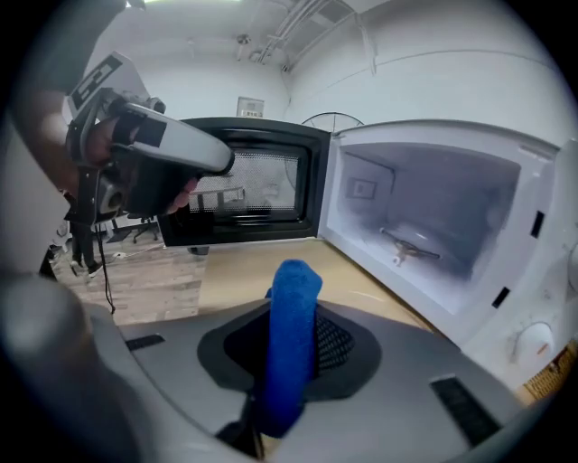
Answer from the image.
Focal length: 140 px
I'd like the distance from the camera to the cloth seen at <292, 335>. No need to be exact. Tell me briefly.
Estimated at 3 inches.

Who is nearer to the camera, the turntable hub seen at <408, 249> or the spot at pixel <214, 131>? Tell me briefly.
The nearer one is the spot at pixel <214, 131>.

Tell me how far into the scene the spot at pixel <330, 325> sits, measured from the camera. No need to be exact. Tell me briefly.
The camera is 3 inches from the spot at pixel <330, 325>.

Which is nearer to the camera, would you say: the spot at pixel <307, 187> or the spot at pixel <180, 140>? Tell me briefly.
The spot at pixel <180, 140> is closest.

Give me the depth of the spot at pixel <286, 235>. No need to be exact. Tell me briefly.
Approximately 12 inches.

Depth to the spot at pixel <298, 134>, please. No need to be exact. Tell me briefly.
9 inches or so.

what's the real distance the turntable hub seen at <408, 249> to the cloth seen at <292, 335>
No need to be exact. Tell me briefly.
Close to 12 inches.

